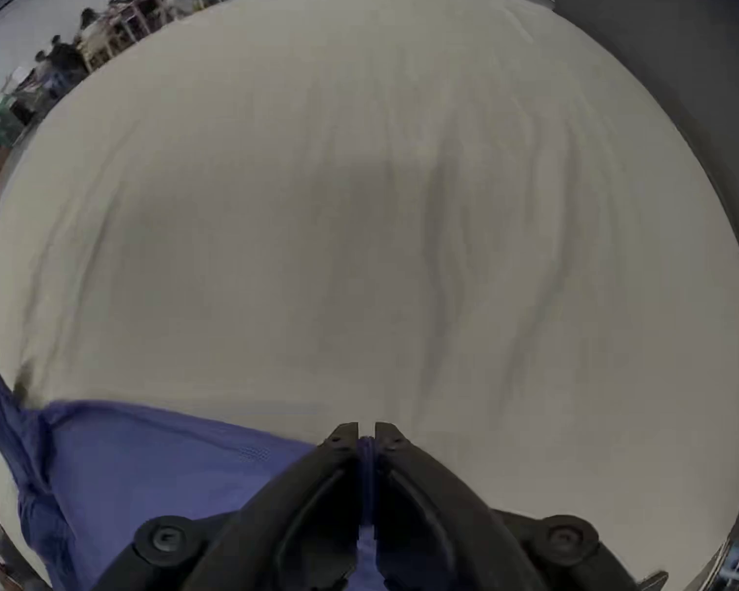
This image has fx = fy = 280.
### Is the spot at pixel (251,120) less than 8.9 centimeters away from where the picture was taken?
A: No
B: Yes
A

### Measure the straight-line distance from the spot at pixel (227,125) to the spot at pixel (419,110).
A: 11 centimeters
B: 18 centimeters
B

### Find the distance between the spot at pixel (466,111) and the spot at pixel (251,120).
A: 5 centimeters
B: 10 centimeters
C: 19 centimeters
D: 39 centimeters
C

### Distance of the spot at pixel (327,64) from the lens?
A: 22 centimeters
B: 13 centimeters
A

